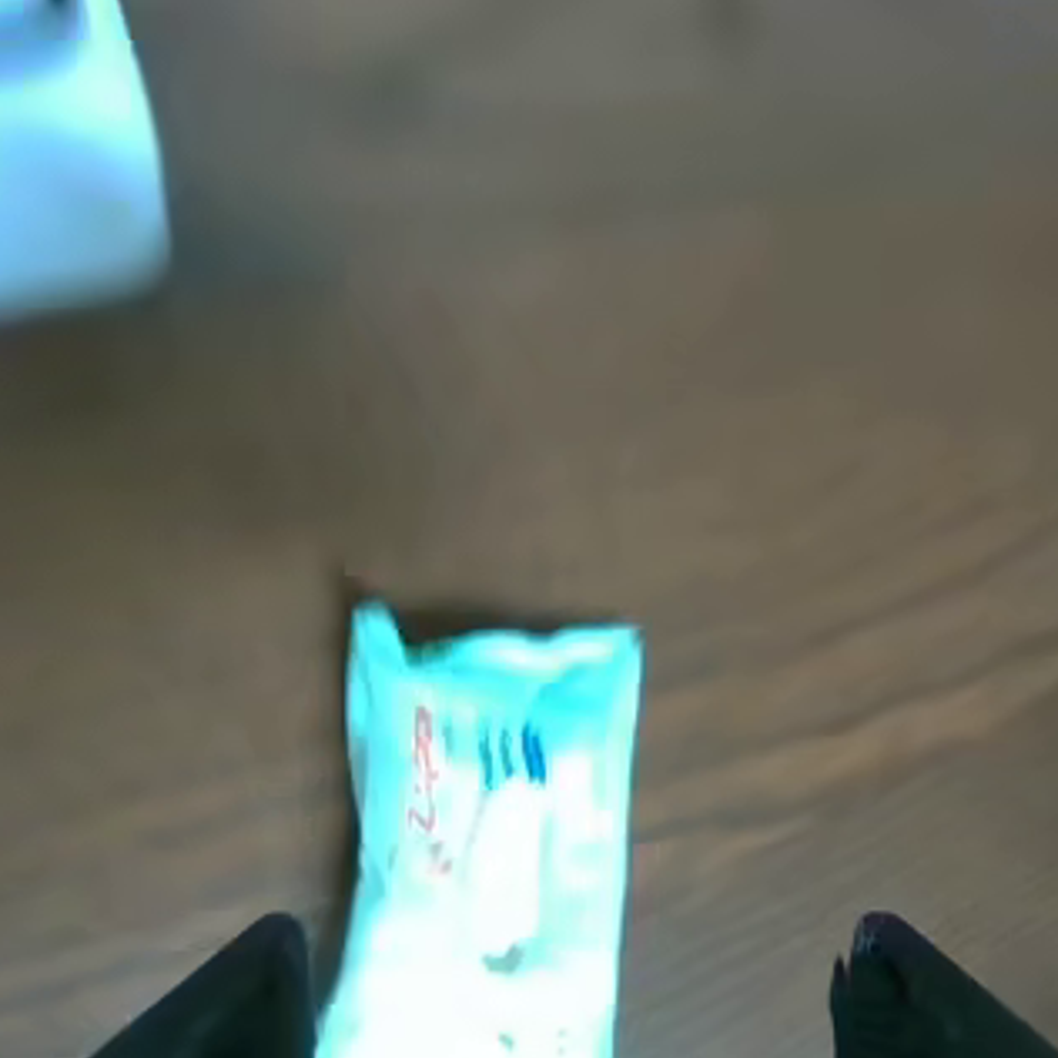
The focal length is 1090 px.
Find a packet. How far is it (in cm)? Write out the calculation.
Location: (487, 865)
Endpoints: (349, 877), (626, 890)
Size in the image = √((626 - 349)² + (890 - 877)²) = 277 px
Actual size ≈ 6.8 cm
Distance from the camera = focal length × actual size / size in the image = 1090 × 6.8 / 277 = 26.8 cm
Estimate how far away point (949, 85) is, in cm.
40.5
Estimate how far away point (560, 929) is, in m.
0.259
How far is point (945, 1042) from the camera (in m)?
0.070
